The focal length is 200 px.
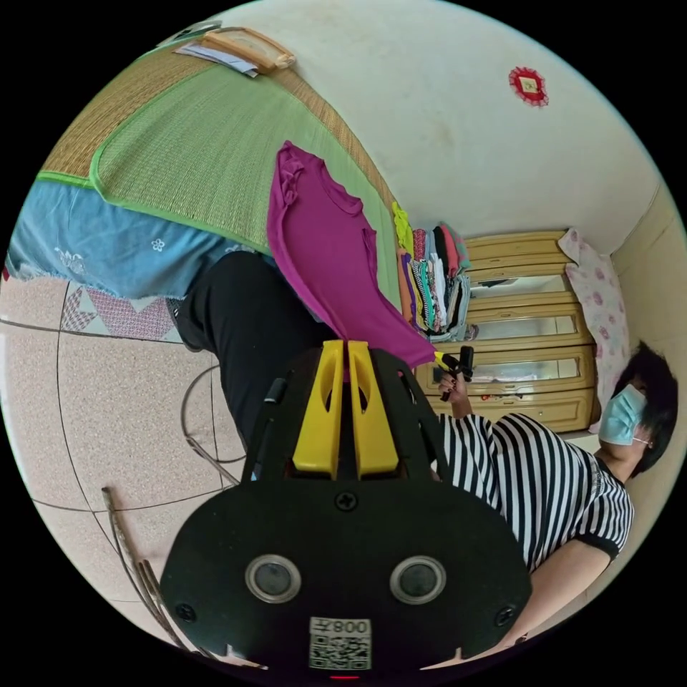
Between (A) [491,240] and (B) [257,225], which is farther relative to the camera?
(A) [491,240]

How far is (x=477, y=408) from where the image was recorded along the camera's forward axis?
6.336 ft

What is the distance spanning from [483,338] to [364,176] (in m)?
2.004

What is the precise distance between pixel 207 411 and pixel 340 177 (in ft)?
4.449

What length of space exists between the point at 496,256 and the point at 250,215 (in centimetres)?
260.8

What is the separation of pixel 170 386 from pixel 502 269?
3070mm

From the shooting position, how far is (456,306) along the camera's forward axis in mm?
1665

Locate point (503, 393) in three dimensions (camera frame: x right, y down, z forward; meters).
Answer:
(1.746, 0.498, 1.795)

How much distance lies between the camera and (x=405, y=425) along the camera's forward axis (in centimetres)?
7.4

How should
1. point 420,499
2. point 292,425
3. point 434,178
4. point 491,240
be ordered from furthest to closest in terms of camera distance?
point 491,240, point 434,178, point 292,425, point 420,499

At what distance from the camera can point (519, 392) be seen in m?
1.694

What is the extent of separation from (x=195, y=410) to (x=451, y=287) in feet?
7.148

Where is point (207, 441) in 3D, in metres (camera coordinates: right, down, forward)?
(-0.742, 0.497, 0.858)

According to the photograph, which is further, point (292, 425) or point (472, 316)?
point (472, 316)

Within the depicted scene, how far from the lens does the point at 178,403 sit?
759 millimetres

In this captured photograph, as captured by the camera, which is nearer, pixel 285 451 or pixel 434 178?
pixel 285 451

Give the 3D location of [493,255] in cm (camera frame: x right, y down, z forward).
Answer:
(175.8, -111.2, 186.4)

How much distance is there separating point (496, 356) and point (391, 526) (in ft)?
8.182

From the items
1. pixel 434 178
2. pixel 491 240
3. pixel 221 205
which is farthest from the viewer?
pixel 491 240

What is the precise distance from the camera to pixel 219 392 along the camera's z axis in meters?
0.956

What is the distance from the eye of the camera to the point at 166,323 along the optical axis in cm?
73.1

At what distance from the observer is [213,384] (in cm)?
93.4

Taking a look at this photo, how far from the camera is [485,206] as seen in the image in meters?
1.458
